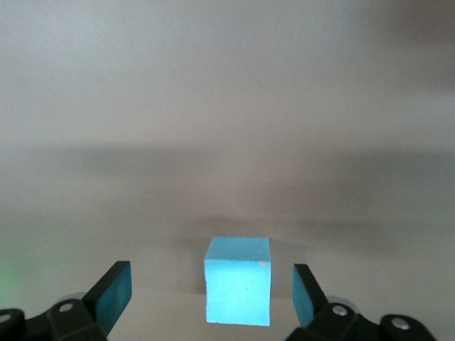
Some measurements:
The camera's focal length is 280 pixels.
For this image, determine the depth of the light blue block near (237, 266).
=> 24.1cm
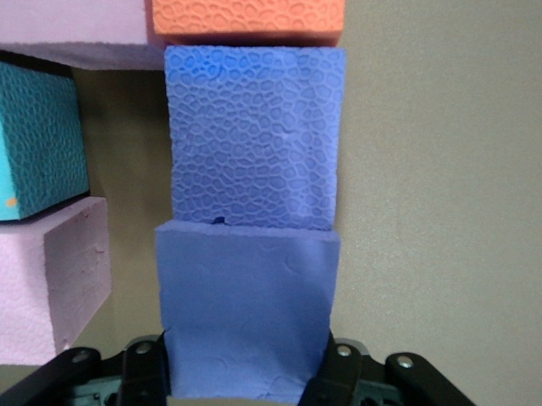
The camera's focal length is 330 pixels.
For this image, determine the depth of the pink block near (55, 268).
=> 13.8cm
